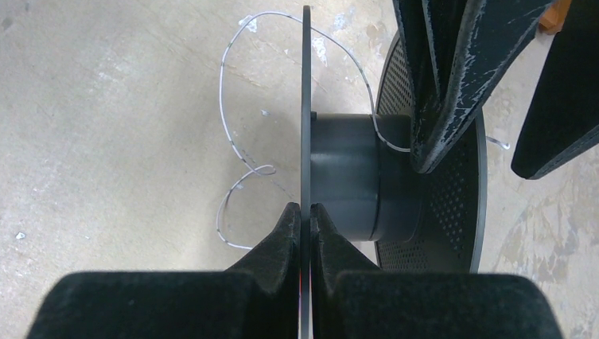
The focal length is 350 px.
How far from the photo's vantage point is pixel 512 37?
0.255 ft

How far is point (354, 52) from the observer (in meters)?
0.350

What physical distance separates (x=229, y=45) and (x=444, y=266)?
0.262 meters

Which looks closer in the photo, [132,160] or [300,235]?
[300,235]

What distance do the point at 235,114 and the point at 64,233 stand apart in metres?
0.164

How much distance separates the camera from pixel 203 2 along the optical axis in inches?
12.39

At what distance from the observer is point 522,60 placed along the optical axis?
0.408 metres

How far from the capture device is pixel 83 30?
287mm

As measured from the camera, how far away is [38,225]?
0.265 meters

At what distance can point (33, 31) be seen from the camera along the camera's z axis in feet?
0.911

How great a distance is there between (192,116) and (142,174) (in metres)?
0.064

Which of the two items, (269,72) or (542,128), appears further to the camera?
(269,72)

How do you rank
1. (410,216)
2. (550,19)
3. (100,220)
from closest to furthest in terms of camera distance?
1. (410,216)
2. (100,220)
3. (550,19)

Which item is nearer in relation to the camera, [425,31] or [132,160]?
[425,31]

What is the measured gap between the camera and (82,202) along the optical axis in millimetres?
274

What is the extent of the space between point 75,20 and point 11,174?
5.20 inches

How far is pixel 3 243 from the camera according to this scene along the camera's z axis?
258mm

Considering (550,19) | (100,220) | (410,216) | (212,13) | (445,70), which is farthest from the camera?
(550,19)

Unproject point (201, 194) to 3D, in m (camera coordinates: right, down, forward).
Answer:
(-0.083, 0.022, 0.298)

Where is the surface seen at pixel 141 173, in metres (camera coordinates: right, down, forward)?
(-0.130, 0.004, 0.287)

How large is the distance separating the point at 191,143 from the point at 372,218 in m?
0.180

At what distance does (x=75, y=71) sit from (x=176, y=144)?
0.316 feet

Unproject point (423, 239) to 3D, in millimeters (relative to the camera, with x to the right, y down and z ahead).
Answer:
(62, 35, 171)
